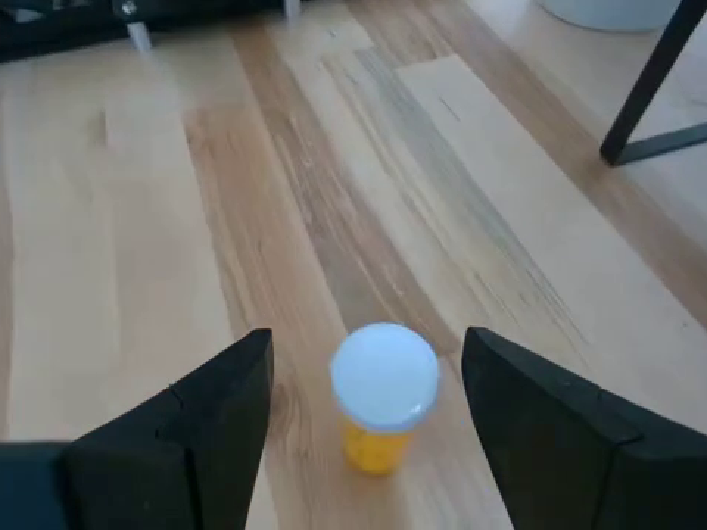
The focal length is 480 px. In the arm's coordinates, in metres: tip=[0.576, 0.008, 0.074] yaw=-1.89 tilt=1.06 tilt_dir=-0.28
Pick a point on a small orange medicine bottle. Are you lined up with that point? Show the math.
Small orange medicine bottle: pixel (385, 390)
Where the gripper would land, going straight down: (370, 365)
Error right in the image ≈ 0.004 m
Error up in the image ≈ -0.006 m
Image right, in the arm's axes = (cos(yaw), sin(yaw)) = (cos(-1.89), sin(-1.89)) = (-0.314, -0.949)
Image up, in the arm's axes = (-sin(yaw), cos(yaw)) = (0.949, -0.314)
Move = error right * image right + error up * image up = 0.004 * (-0.314, -0.949) + (-0.006) * (0.949, -0.314) = (-0.007, -0.002) m
New position = tip + move = (0.576, 0.008) + (-0.007, -0.002) = (0.569, 0.006) m
Distance to move = sqrt((-0.007)^2 + (-0.002)^2) = 0.007 m
Lined up (within 0.02 m)? 0.007 < 0.02, so yes
